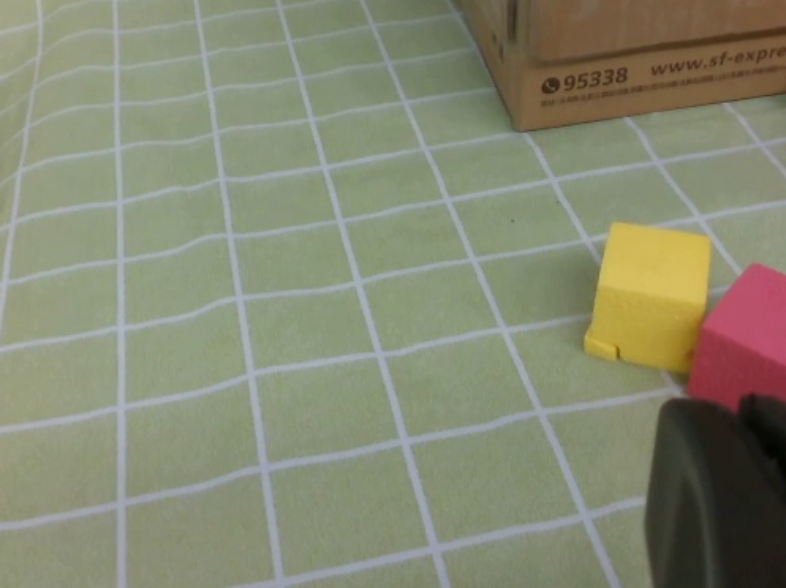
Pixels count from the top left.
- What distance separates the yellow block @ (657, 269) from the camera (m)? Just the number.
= 0.343
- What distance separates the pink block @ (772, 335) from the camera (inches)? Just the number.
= 12.5
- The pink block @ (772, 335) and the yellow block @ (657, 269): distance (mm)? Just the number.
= 44
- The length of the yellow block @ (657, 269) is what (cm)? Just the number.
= 5.1
